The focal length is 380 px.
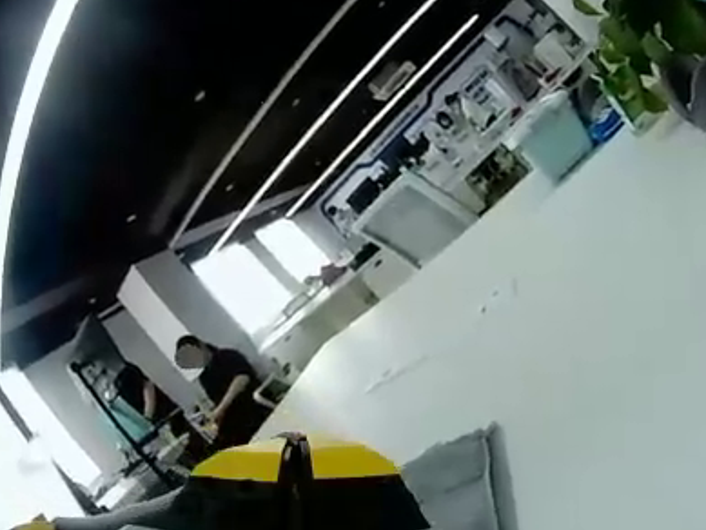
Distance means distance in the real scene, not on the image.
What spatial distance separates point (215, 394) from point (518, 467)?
246.8cm

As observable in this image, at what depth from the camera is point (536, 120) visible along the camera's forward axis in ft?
2.248

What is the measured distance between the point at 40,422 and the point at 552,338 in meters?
4.937

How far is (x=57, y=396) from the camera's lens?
11.139 ft

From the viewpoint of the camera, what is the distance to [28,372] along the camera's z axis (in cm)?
325.5

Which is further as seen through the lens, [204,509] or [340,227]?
[340,227]

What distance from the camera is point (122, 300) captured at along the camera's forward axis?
14.275 ft

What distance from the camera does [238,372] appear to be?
2349 mm

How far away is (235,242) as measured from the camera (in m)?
5.212

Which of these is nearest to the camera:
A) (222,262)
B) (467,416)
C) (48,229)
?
(467,416)

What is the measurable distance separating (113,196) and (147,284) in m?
1.468

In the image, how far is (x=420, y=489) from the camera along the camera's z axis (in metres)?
0.295

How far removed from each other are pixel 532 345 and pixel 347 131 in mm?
5657

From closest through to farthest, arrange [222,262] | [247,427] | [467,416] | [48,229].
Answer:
[467,416] → [247,427] → [48,229] → [222,262]

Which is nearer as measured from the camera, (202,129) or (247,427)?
(247,427)

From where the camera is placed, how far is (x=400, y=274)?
9.705 ft

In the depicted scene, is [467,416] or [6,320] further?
[6,320]

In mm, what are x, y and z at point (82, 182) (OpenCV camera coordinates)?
(-2149, -684, 2480)

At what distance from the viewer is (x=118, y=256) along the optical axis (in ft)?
12.456

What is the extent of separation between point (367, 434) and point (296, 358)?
10.452 feet

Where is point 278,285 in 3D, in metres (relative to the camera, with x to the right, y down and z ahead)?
(-1.023, 0.289, 5.235)

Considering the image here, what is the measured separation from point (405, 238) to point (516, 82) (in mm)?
2512

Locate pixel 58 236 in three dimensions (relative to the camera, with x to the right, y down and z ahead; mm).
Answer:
(-2595, -257, 2681)
